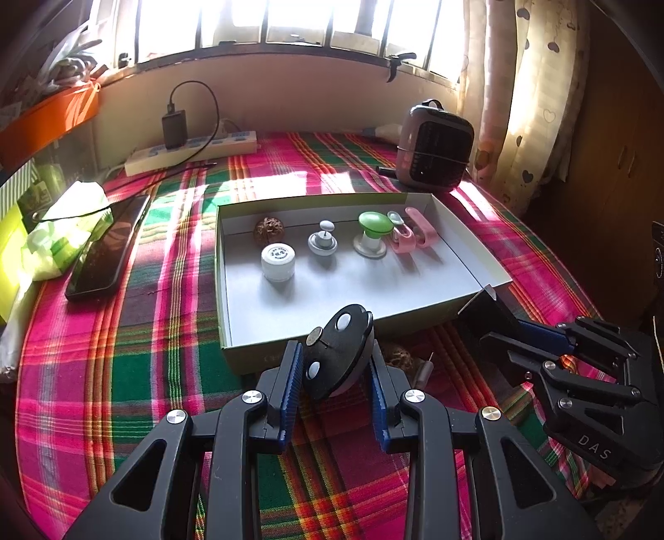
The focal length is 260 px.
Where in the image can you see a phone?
[108,249]

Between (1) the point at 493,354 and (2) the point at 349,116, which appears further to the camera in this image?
(2) the point at 349,116

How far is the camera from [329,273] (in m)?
0.217

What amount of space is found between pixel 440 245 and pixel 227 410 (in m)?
0.268

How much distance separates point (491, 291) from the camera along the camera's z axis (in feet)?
0.435

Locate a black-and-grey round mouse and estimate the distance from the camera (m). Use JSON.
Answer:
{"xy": [338, 357], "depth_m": 0.101}

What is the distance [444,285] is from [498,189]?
0.846 meters

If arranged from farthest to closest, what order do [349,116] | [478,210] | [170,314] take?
[349,116], [478,210], [170,314]

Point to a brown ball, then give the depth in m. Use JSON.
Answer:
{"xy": [269, 227], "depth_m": 0.214}

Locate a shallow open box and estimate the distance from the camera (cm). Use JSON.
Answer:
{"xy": [232, 315], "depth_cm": 17.5}

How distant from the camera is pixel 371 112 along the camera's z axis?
525 millimetres

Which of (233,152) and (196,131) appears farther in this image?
(196,131)

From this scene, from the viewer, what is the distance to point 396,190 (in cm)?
35.5

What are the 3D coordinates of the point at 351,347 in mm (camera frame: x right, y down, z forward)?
(8, 25, 98)

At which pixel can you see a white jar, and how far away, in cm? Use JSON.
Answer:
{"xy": [278, 262], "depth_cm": 19.2}

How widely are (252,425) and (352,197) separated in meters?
0.231

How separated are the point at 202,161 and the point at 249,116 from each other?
18.0cm

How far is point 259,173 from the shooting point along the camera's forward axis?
33.7cm

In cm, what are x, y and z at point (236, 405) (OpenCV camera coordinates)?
(-3.1, 4.0, 7.3)

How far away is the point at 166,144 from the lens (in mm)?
337

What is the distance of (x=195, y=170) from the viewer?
0.339m

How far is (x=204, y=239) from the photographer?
0.229 m

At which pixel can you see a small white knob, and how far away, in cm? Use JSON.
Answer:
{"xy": [323, 241], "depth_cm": 22.0}
